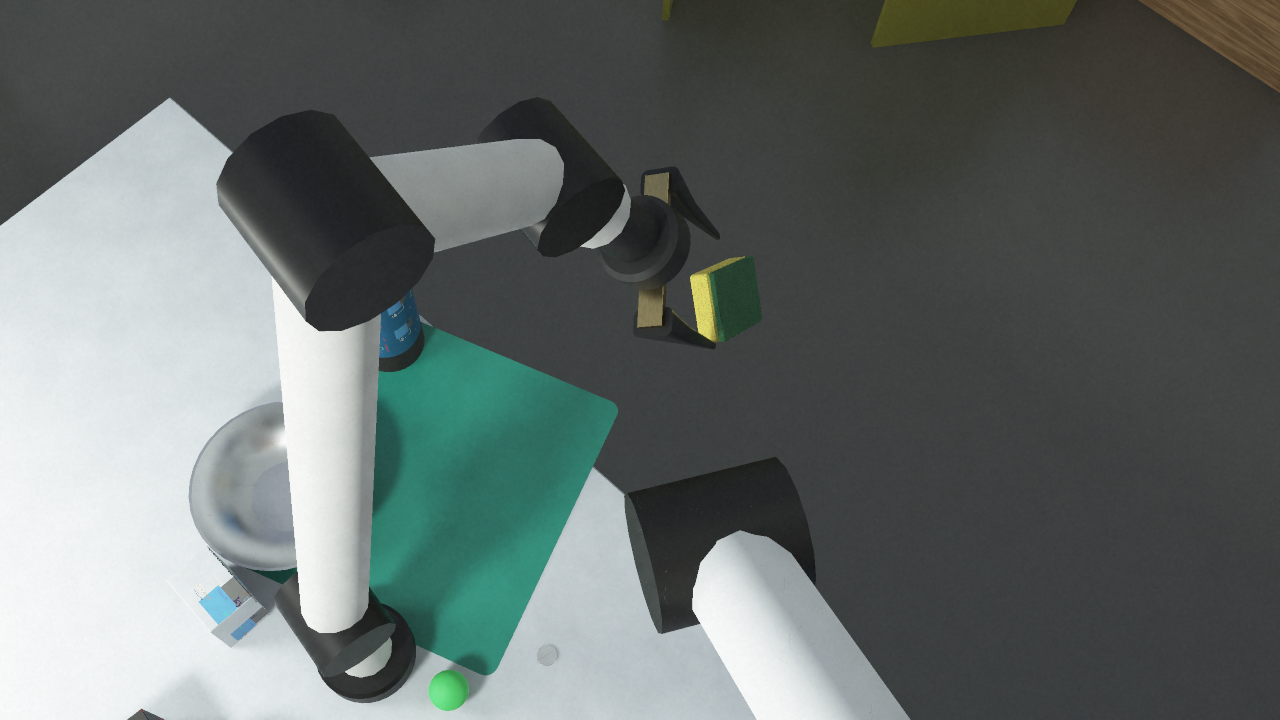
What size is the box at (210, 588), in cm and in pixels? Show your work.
True size ≈ 9.5 cm
Endpoints: (188, 563), (248, 632)
Size in the image = √((248 - 188)² + (632 - 563)²) = 91 px
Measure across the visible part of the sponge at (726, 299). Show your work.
True size ≈ 6.7 cm
Endpoints: (721, 262), (732, 337)
Size in the image = √((732 - 721)² + (337 - 262)²) = 76 px
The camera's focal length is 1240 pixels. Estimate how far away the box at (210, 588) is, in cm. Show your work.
Distance = focal length × true size / size in the image = 1240 × 9.5 / 91 = 129.5 cm
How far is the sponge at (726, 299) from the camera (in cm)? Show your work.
Distance = focal length × true size / size in the image = 1240 × 6.7 / 76 = 109.3 cm
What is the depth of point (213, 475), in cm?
131.2
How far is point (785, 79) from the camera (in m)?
2.506
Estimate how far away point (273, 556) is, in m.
1.286
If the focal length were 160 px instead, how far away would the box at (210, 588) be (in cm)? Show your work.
Distance = focal length × true size / size in the image = 160 × 9.5 / 91 = 16.7 cm
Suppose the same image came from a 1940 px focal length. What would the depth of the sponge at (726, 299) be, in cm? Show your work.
Distance = focal length × true size / size in the image = 1940 × 6.7 / 76 = 171.0 cm
